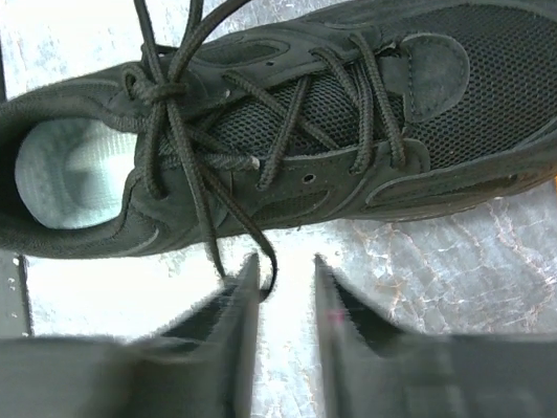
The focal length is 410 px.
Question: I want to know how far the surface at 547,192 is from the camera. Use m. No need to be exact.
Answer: 0.19 meters

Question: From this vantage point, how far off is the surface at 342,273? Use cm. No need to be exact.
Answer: 22 centimeters

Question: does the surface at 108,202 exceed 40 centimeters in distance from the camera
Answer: no

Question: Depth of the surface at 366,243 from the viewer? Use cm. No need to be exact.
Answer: 22 centimeters

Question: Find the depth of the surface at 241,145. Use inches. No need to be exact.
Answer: 5 inches

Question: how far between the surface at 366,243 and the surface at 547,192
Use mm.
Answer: 89 millimeters

